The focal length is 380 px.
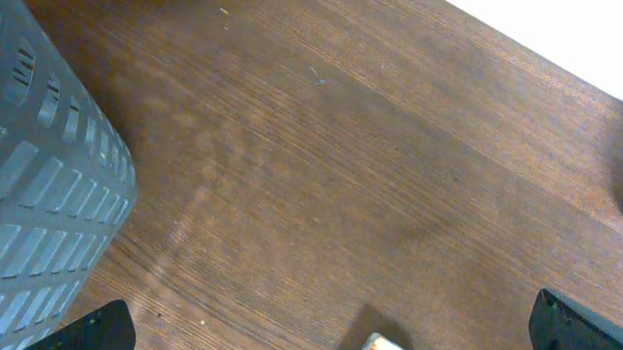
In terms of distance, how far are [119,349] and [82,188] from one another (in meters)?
0.174

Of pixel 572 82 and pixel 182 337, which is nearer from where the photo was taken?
pixel 182 337

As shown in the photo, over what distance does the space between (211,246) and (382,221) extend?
0.162 m

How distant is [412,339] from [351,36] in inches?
12.36

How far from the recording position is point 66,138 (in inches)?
7.52

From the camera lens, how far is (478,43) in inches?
16.60

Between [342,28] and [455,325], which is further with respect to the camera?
[342,28]

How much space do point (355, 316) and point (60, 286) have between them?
9.20 inches

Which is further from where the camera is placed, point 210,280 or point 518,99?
point 518,99

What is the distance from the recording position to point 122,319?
0.089 m

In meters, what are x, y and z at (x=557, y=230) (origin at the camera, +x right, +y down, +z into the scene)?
(0.254, 0.057, 0.372)

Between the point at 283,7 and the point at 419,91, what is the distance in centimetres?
17.3

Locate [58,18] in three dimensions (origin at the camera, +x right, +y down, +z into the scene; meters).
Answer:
(-0.254, -0.156, 0.385)

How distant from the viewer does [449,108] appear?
39.7cm

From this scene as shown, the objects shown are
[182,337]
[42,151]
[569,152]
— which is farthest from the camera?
[569,152]

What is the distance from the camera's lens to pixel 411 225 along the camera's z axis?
1.184ft

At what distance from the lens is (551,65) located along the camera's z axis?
16.65 inches

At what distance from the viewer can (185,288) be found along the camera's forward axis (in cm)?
32.9

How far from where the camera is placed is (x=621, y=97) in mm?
414

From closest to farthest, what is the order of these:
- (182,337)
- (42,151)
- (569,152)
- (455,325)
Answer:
1. (42,151)
2. (182,337)
3. (455,325)
4. (569,152)

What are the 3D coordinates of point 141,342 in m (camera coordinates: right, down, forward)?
(-0.144, 0.142, 0.314)

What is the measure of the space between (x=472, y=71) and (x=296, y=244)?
0.888 ft

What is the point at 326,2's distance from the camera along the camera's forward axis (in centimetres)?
41.8
